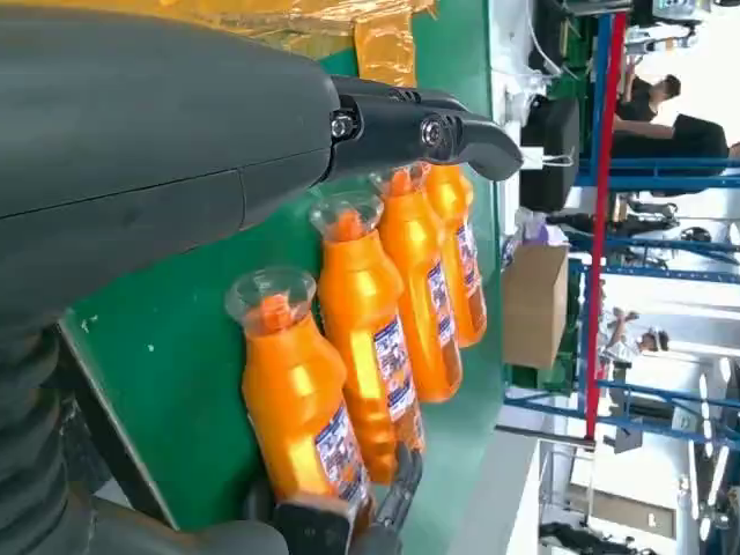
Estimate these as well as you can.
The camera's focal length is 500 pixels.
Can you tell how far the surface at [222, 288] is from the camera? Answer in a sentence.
It's about 37.1 centimetres away.

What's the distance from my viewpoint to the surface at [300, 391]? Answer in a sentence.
The camera is 37.4 centimetres from the surface at [300, 391].

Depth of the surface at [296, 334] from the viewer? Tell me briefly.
About 37.3 centimetres from the camera.

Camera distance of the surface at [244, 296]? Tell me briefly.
37.1 centimetres, roughly.

